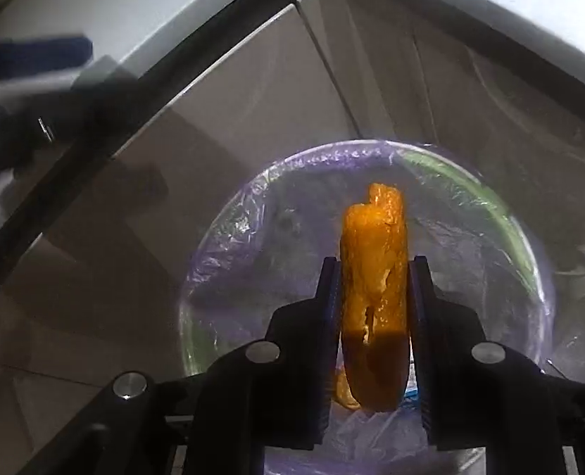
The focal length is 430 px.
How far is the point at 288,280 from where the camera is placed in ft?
1.32

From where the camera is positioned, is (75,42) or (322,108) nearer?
(75,42)

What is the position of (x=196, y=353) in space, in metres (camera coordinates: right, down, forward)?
(-0.076, 0.091, 0.325)

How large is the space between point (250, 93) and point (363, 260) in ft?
0.82

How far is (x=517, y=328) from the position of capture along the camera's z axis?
262 mm

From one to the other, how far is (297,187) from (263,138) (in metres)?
0.05

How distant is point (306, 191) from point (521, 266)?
0.612 feet

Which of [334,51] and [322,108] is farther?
[322,108]

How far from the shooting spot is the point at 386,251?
10.9 centimetres

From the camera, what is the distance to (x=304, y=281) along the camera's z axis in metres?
0.42

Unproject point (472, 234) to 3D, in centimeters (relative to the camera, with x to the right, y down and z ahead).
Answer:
(12.8, 0.0, 29.4)

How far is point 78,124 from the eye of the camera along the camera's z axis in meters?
0.12

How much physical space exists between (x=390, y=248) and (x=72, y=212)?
0.28 metres

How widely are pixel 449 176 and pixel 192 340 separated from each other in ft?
0.75

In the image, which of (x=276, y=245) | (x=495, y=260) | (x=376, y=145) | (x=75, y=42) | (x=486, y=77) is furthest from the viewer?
(x=276, y=245)

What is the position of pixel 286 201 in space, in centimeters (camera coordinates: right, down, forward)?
(-0.5, -3.0, 36.7)

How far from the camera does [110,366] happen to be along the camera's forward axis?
0.46 meters

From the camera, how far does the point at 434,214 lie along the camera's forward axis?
1.051ft

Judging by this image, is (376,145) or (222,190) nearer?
(376,145)

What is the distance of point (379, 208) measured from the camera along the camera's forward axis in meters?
0.12

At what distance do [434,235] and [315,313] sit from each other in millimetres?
271

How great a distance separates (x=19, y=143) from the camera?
0.10 metres

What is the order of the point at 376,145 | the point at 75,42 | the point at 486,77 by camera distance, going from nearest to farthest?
the point at 75,42 → the point at 486,77 → the point at 376,145
